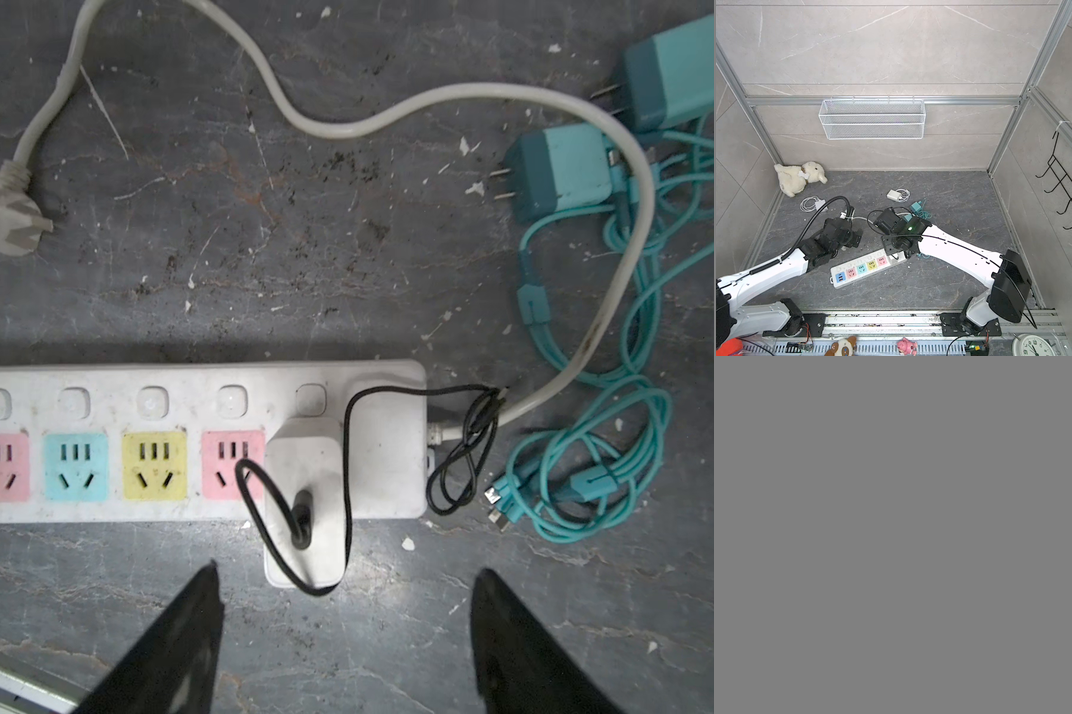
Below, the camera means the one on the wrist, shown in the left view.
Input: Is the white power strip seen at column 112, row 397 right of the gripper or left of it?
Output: I'd say left.
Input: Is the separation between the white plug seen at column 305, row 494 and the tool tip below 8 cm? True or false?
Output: true
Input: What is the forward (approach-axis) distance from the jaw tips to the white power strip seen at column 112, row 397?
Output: 11.9 cm.
